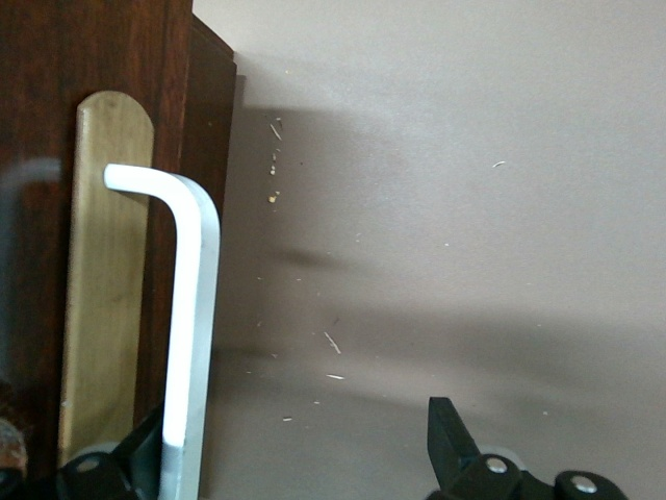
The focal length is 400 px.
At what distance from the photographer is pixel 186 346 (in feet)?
0.37

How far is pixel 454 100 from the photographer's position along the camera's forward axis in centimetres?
23.8

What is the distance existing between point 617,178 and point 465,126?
0.09 meters

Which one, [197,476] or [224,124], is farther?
[224,124]

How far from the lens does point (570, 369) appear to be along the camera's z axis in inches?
9.22

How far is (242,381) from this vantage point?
11.14 inches

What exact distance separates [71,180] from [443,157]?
7.59 inches

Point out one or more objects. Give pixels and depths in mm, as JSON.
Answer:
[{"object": "handle", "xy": [191, 311], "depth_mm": 113}]

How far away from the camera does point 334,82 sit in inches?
9.95

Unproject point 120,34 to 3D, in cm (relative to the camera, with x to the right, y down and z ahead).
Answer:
(-6.8, -6.9, 12.5)

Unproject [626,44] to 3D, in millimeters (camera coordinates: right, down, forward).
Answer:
(156, -113, 215)

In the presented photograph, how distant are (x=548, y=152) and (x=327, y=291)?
6.12 inches

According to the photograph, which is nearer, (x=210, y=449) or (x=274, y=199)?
(x=274, y=199)

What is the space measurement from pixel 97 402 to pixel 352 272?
0.530 ft

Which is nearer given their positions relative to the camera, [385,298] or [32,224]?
[32,224]

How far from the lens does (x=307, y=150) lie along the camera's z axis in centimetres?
26.0

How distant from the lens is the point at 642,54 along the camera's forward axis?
214 mm

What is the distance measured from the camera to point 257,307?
27.6 cm
